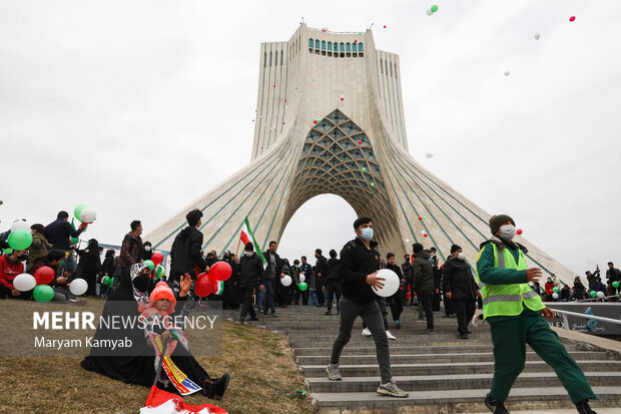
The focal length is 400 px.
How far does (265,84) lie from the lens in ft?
74.4

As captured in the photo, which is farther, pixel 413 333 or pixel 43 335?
pixel 413 333

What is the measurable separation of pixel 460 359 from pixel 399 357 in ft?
2.20

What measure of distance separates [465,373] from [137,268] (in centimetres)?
315

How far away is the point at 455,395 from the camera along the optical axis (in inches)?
125

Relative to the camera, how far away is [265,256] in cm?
728

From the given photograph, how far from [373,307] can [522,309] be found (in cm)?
113

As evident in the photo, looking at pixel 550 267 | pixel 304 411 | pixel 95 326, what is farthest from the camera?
pixel 550 267

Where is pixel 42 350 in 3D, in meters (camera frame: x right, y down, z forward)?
(-2.11, 1.13, 3.15)

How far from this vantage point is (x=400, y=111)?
2262 centimetres

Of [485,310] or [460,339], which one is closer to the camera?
[485,310]

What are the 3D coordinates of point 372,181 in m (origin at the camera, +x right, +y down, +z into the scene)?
(3.44, -1.40, 22.34)

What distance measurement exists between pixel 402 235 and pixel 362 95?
7973mm

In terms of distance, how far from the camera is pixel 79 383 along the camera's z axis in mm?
2662

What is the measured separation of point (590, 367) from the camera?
4.03 metres

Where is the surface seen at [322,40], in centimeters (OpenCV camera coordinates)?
(63, -905, 2178)

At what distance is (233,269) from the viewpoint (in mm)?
8148

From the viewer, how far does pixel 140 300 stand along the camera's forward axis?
308 centimetres

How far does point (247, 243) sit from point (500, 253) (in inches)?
187

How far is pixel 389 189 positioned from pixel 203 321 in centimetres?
1426

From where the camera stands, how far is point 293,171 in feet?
59.4

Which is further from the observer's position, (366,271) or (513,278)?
(366,271)

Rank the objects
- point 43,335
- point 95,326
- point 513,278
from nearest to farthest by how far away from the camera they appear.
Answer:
point 513,278, point 43,335, point 95,326
